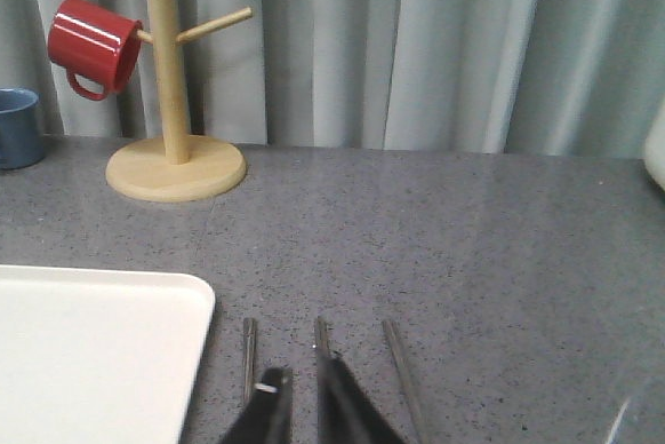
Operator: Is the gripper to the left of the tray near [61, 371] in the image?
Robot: No
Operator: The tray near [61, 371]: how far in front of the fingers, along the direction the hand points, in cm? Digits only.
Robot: 22.0
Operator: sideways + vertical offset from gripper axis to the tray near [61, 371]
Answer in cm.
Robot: left by 15.8, down by 13.0
